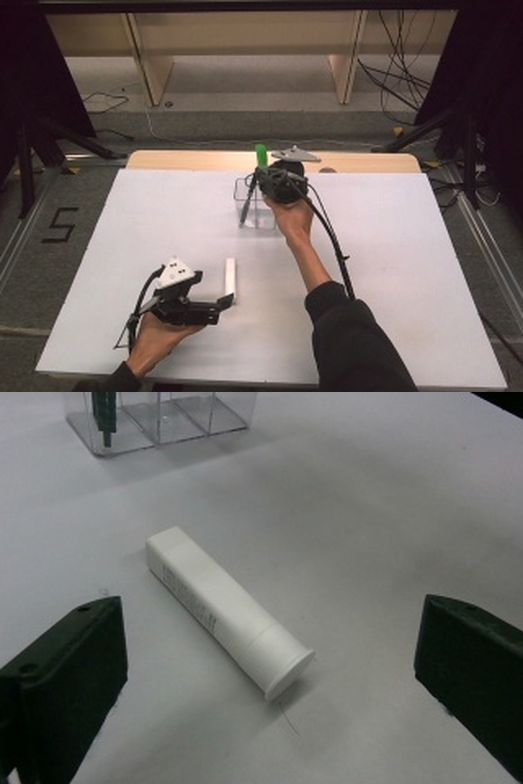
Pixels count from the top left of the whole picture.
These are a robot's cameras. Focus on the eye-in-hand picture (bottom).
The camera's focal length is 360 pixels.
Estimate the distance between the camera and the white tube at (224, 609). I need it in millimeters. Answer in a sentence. The z-distance from the camera to the white tube at (224, 609) is 142 millimetres.
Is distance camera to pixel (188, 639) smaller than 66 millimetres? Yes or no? no
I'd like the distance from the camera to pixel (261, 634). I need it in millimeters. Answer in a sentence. Along the camera's viewing axis, pixel (261, 634) is 138 millimetres out.
